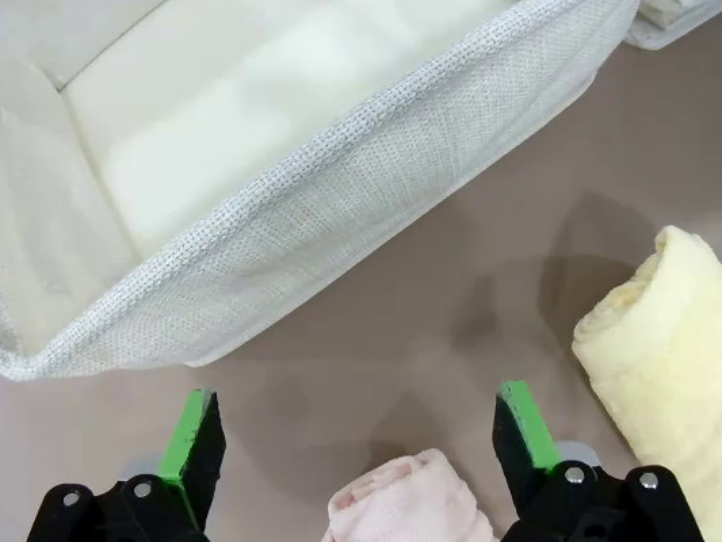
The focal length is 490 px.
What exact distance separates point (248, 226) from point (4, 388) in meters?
0.272

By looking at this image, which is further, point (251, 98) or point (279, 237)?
point (251, 98)

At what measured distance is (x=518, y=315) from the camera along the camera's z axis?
23.4cm

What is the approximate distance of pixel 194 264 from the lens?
0.114m

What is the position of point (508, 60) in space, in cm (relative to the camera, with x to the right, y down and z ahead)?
(3.9, -5.5, 11.8)

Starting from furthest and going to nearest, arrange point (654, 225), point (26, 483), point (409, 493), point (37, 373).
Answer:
point (26, 483), point (654, 225), point (409, 493), point (37, 373)

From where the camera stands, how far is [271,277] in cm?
16.4

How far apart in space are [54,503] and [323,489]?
175 mm

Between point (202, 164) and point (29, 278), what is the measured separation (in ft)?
0.381

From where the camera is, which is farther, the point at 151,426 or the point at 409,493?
the point at 151,426

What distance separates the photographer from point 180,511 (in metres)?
0.086

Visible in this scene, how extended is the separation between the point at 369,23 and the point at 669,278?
20.0 cm

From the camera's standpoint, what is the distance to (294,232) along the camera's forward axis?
0.138 m

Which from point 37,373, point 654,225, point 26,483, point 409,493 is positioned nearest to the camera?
point 37,373

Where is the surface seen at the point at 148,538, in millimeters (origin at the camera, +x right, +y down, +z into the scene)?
(-40, 52, 79)

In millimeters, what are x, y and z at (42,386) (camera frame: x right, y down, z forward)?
(-200, 74, 258)

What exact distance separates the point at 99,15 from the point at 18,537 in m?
0.357

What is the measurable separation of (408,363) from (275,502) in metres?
0.102

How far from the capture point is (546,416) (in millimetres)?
228

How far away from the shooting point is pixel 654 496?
8.2cm

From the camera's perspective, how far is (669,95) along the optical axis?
0.769ft

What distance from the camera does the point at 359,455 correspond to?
236mm

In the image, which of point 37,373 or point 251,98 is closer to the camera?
point 37,373
